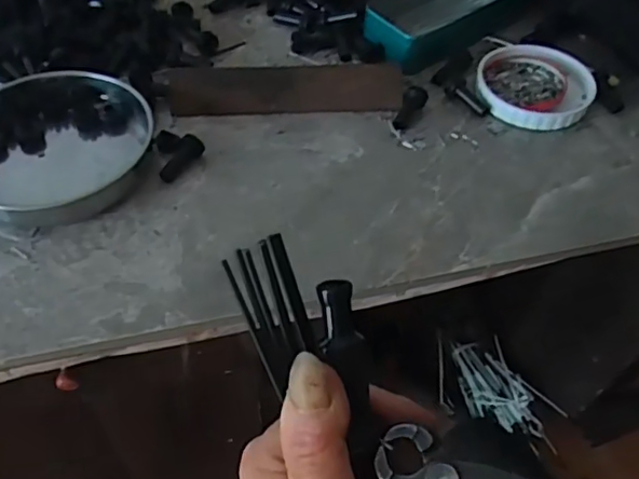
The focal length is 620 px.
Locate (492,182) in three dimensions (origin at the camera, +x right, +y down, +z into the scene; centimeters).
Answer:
(12.6, -4.1, 45.5)

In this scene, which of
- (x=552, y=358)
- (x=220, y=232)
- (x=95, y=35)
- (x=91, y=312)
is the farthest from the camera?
(x=552, y=358)

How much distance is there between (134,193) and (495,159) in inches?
10.57

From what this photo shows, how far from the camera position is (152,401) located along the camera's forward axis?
59.5 cm

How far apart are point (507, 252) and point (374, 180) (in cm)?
10.4

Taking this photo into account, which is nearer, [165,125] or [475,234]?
[475,234]

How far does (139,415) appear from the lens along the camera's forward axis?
59.9 centimetres

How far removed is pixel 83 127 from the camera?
0.48m

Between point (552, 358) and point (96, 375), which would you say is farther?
point (552, 358)

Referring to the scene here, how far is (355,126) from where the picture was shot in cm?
48.3

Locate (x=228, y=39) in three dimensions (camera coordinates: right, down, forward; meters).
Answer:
(-0.084, -0.185, 0.564)

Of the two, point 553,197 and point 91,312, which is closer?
point 91,312

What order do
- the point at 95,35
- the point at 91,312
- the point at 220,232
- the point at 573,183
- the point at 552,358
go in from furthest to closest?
the point at 552,358 → the point at 95,35 → the point at 573,183 → the point at 220,232 → the point at 91,312

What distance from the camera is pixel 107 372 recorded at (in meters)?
0.57

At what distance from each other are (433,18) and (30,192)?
38.2cm

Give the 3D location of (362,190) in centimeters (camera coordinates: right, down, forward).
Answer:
(3.0, -3.5, 43.9)

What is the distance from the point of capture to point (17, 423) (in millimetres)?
557

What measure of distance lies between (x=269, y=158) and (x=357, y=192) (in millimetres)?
72

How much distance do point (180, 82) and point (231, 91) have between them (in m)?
0.04

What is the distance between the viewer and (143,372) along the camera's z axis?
578 millimetres

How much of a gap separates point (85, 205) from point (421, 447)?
0.960 feet

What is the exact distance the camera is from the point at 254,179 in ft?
1.45

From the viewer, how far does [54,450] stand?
59.5cm
